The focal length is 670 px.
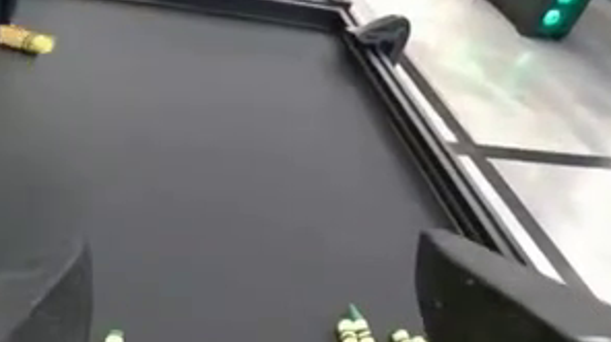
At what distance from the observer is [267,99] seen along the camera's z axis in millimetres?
541

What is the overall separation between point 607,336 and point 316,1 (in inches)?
24.86

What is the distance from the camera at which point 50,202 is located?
373mm

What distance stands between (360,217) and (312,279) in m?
0.08

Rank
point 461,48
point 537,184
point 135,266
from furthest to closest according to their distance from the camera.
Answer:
1. point 461,48
2. point 537,184
3. point 135,266

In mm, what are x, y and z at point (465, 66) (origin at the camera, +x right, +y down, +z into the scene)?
(636, -429, 2876)

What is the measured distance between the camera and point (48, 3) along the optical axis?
21.23 inches

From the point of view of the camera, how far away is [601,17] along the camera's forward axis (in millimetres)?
3589

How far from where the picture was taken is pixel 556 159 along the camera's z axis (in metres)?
2.52

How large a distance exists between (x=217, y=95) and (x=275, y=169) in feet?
0.29

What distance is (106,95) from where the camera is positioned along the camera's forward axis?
0.47 m

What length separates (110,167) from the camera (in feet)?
1.36

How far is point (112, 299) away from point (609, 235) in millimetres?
2176

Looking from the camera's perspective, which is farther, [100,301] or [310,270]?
[310,270]

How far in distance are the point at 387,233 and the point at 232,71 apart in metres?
0.19

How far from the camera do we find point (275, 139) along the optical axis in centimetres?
50.4

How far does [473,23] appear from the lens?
10.818 feet

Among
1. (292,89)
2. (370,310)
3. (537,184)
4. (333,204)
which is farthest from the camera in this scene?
(537,184)

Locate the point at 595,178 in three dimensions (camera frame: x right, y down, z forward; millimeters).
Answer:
(984, 22, 2514)

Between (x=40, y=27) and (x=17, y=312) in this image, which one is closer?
(x=17, y=312)

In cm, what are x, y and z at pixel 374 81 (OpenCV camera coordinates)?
(5.8, -8.0, 60.9)

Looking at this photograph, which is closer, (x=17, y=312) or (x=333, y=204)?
(x=17, y=312)

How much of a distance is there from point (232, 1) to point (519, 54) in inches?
108.96
